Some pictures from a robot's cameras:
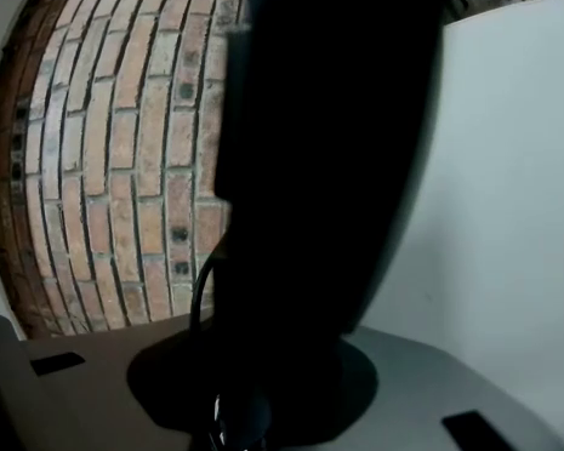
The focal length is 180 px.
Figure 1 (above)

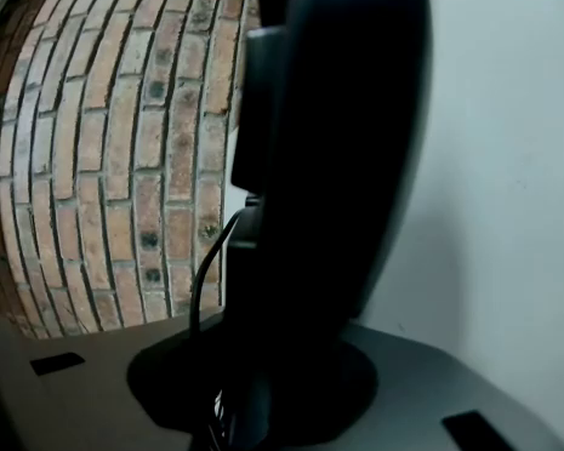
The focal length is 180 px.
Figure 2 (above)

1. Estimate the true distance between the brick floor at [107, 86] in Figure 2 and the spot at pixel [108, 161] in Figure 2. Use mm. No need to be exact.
Roughly 153 mm
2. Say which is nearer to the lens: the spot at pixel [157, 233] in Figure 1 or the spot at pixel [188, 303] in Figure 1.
The spot at pixel [157, 233] in Figure 1
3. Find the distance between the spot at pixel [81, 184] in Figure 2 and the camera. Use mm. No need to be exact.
Roughly 219 mm
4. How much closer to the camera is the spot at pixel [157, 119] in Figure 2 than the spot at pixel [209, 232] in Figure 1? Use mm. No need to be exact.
107 mm
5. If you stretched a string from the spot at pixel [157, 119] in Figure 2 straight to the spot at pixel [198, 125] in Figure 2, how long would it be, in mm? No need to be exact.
Roughly 81 mm
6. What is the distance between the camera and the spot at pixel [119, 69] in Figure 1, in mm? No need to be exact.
Roughly 209 mm
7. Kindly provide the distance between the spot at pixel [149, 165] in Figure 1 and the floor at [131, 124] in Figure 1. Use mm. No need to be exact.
Roughly 94 mm
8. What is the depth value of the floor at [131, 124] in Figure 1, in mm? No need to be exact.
Roughly 254 mm
